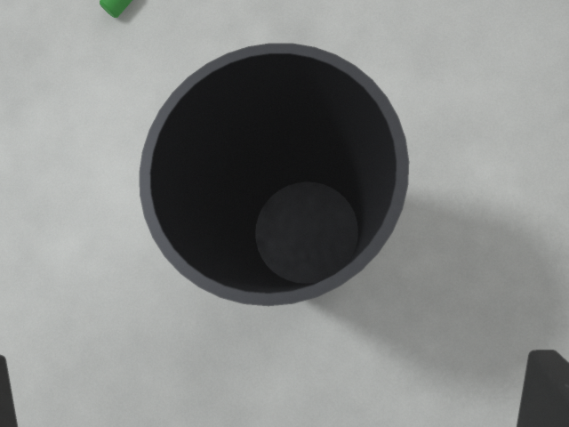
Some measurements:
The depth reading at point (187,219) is 0.160m.
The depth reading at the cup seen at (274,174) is 0.215m.
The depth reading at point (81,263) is 0.239m.
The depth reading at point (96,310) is 0.234m.
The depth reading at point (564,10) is 0.233m.
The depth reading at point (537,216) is 0.216m.
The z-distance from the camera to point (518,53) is 0.231m.
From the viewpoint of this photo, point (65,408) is 0.227m away.
